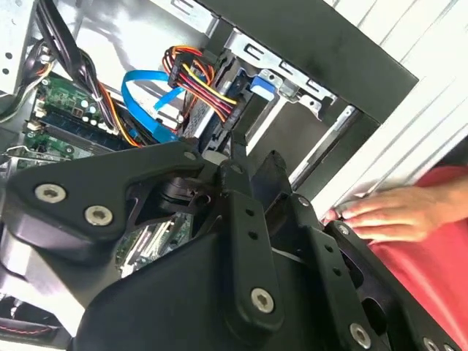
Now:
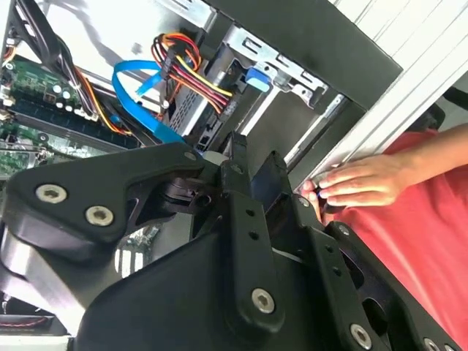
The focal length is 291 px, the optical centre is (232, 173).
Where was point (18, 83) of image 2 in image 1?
[51, 98]
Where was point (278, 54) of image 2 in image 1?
[282, 61]
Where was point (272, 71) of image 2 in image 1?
[277, 80]
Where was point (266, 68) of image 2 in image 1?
[271, 77]
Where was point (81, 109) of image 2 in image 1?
[103, 122]
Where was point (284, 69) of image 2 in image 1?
[289, 77]
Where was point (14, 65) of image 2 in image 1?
[50, 81]
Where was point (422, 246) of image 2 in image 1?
[464, 293]
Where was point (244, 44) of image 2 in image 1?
[246, 50]
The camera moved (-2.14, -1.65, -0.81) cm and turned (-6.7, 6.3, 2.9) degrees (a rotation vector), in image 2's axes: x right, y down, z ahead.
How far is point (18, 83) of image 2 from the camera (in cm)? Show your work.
Match in image 1: (51, 98)
Lens distortion: small
Corrected for the turn = (51, 98) rotated by (6.7, -6.3, -2.9) degrees = (-10, 64)
Parallax in x = -10 − 18 = -28 px
Pixels from centre = -10 − 232 = -242 px
Depth = (focal length × move right − pixels from centre × move ahead) / parallax = (291 × (-2.14) − (-242) × (-0.81)) / (-28) = (-622.74 − 196.02) / (-28) = -818.76 / (-28) = 29.2 cm
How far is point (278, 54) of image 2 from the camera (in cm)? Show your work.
Match in image 1: (282, 61)
Lens distortion: small
Corrected for the turn = (282, 61) rotated by (6.7, -6.3, -2.9) degrees = (245, 20)
Parallax in y = 20 − 54 = -34 px
Pixels from centre = 20 − 173 = -153 px
Depth = (focal length × move down − pixels from centre × move ahead) / parallax = (291 × (-1.65) − (-153) × (-0.81)) / (-34) = (-480.15 − 123.93) / (-34) = -604.08 / (-34) = 17.8 cm
